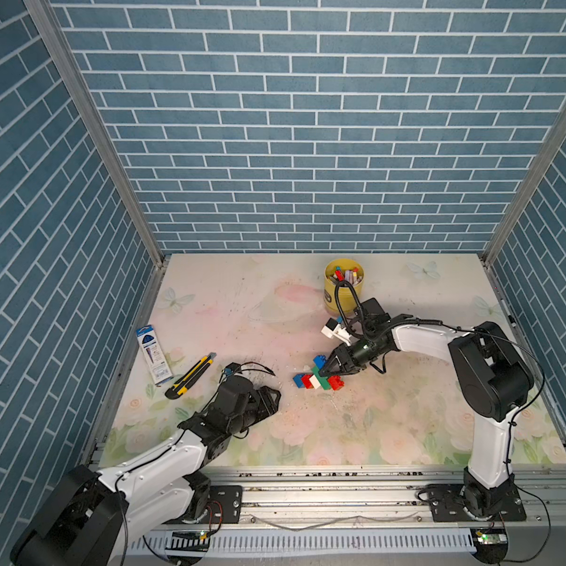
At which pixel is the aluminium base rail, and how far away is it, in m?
(288, 510), 0.747 m
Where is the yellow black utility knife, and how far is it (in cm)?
(180, 387), 90.8 cm
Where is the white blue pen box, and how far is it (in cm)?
(156, 361), 95.9 cm
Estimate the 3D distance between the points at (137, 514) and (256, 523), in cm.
30.5
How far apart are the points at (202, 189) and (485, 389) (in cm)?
92.0
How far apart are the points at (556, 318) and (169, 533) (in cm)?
107.1
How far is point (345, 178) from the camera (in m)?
1.030
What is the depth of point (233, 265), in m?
1.220
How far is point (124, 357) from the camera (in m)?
1.039
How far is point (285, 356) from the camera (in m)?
0.994
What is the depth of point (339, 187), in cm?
105.4
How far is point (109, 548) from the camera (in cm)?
43.0
